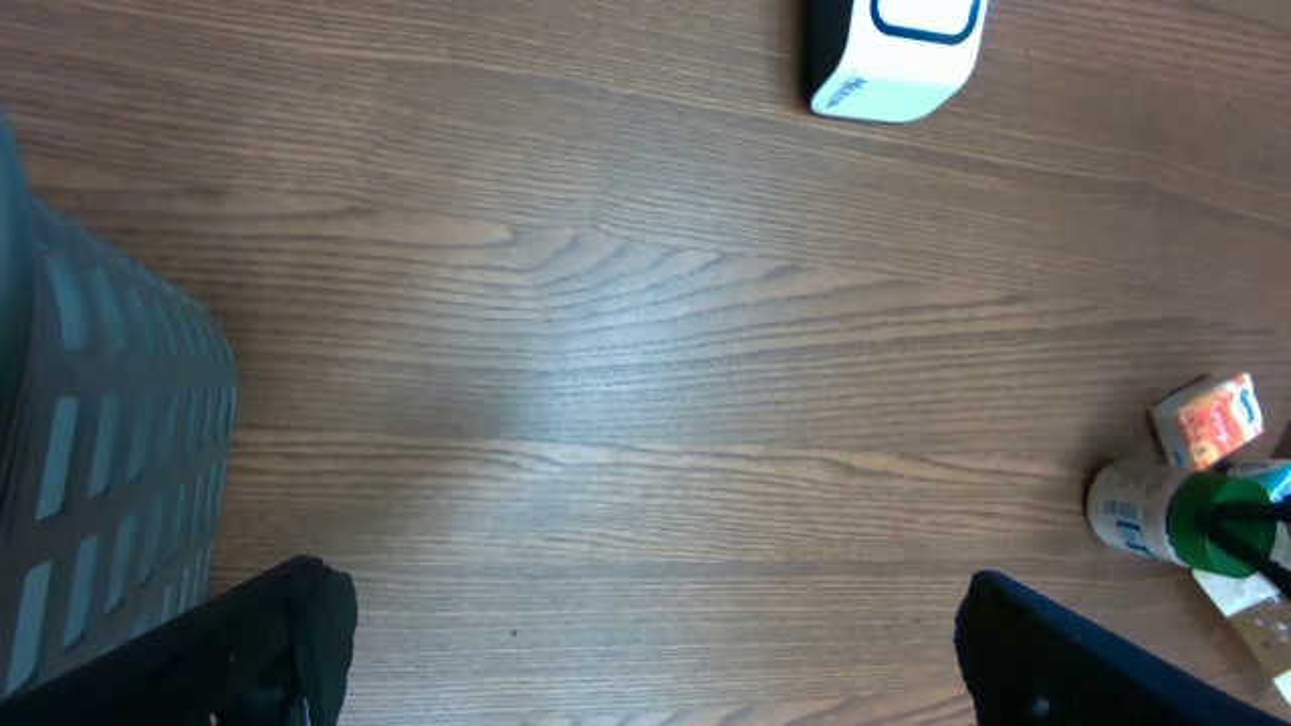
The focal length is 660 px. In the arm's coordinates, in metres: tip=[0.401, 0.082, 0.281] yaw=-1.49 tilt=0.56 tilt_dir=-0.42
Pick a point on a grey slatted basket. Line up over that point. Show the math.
Grey slatted basket: pixel (118, 370)
Spot straight below the gripper: (498, 436)
Offset right in the image ≈ -0.113 m
Offset up in the image ≈ 0.033 m
Image right, in the arm's axes = (cos(yaw), sin(yaw)) = (cos(-1.49), sin(-1.49)) = (0.081, -0.997)
Image up, in the arm's axes = (-sin(yaw), cos(yaw)) = (0.997, 0.081)
Move = offset right * image right + offset up * image up = -0.113 * (0.081, -0.997) + 0.033 * (0.997, 0.081) = (0.024, 0.115) m
New position = tip + move = (0.401, 0.082) + (0.024, 0.115) = (0.425, 0.197) m
Distance to move = sqrt(0.024^2 + 0.115^2) = 0.117 m
Already lined up (within 0.02 m)? 0.117 >= 0.02, so no
